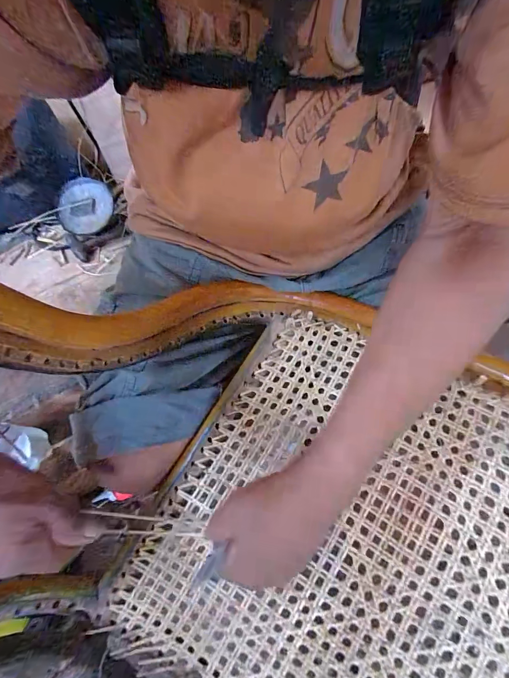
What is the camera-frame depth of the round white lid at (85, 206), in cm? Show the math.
Opposite edges: (84, 177), (84, 236)
Physical span across the view ~ 9.7 cm
Span in pixels = 236 - 177 = 59 px
Focal length ~ 330 px
Depth = focal length * physical span / span in pixels = 330 * 9.7 / 59 = 54.3 cm
